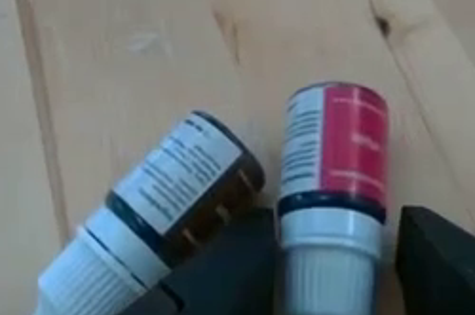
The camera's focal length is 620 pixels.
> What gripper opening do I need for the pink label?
1.1 centimetres
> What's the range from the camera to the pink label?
10.4 centimetres
